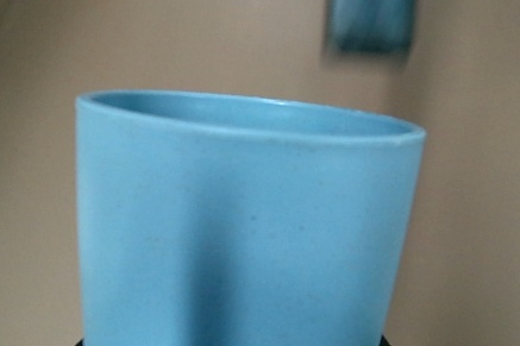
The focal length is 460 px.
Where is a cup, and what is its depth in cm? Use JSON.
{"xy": [244, 257], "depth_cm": 8.4}
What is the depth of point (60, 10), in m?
0.571
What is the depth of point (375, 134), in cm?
12.4
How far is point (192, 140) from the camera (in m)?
0.077
